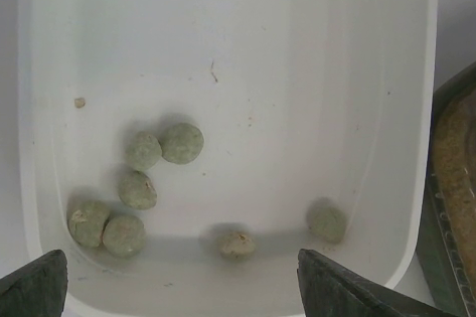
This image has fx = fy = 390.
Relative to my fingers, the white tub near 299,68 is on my right.
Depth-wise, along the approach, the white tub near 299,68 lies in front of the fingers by 0.230 meters.
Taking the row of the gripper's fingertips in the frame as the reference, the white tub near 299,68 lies above it.
